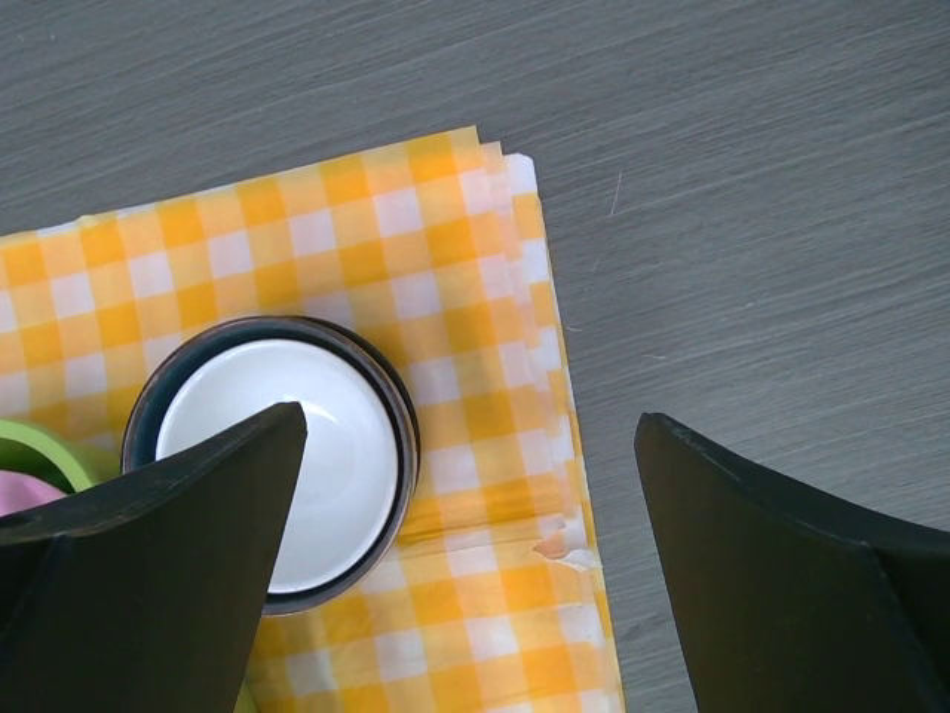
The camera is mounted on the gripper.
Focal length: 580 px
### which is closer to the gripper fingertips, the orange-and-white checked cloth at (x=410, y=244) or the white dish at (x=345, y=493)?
white dish

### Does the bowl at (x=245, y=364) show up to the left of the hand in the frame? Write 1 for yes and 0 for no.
1

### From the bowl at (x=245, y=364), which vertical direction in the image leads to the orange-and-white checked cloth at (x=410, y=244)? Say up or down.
up

